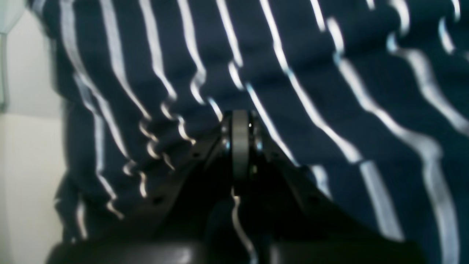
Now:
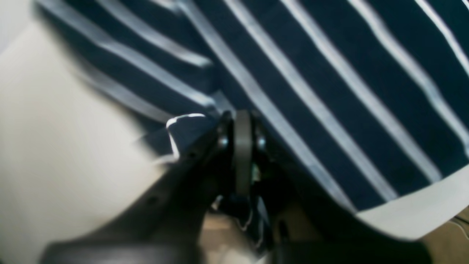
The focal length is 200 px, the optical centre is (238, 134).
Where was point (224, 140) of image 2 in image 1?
on the gripper
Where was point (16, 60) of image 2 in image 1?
[46, 152]
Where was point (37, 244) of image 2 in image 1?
out of view
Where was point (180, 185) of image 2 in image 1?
on the gripper
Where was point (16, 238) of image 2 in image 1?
out of view
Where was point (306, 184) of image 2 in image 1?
on the gripper
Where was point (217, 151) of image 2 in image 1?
on the gripper
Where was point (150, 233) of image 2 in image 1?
on the gripper
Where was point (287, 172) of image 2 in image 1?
on the gripper
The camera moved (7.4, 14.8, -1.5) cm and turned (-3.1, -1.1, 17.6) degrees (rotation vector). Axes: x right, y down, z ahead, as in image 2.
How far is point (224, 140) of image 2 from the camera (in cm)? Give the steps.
In image 1: it moves with the camera, so can't triangulate
Depth by eye ≈ 9.3 cm
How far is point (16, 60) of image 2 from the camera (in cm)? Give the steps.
In image 1: (46, 152)
Lens distortion: too large to triangulate
Depth by eye ≈ 22.0 cm
